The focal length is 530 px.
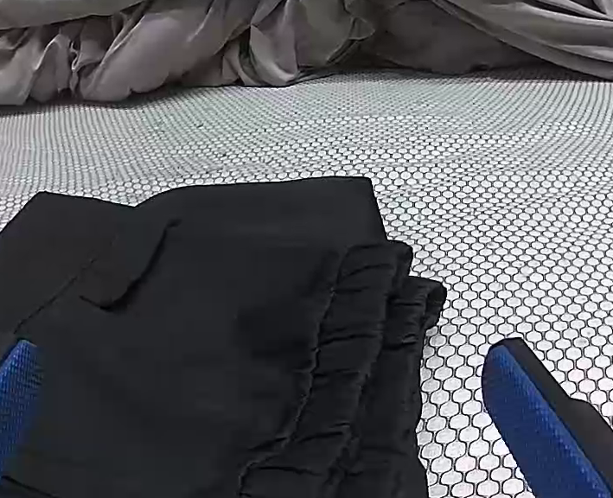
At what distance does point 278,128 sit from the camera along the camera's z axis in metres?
0.587

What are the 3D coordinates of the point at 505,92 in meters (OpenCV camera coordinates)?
(0.262, -0.194, 0.636)

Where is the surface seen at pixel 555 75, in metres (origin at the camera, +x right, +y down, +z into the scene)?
(0.366, -0.237, 0.678)

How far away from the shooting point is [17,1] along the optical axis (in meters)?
0.657

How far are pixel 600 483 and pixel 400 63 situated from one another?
0.756 m

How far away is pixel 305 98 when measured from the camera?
670 mm

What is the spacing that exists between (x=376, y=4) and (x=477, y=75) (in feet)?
0.579

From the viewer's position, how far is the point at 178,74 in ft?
2.410

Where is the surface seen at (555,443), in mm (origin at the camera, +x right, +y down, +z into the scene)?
(46, 37, 86)

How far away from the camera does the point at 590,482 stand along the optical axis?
0.238 ft

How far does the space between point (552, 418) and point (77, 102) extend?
0.819m

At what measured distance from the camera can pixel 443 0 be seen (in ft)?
2.077

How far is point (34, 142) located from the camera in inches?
25.05

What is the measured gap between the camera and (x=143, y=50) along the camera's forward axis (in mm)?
689

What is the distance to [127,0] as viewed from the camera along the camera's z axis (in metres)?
0.643
